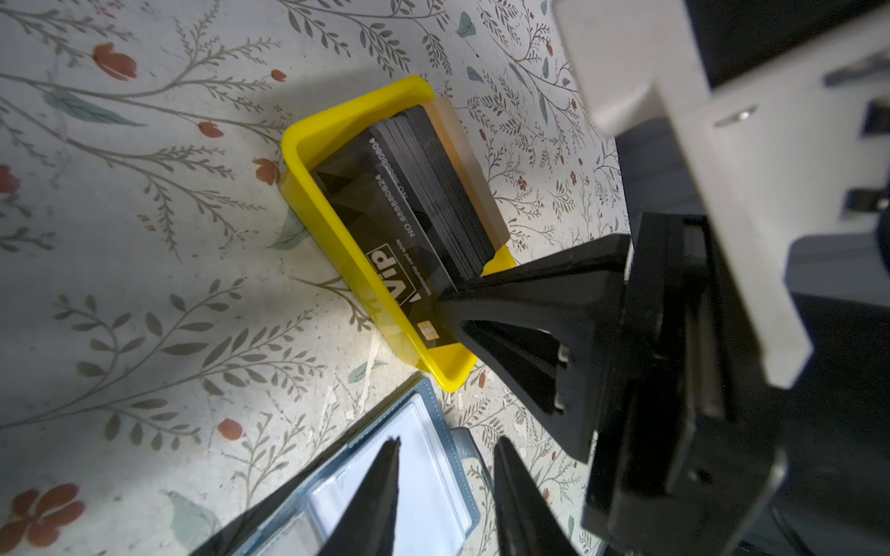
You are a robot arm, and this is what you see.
the yellow tray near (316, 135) separation from fingertips: 11.8 centimetres
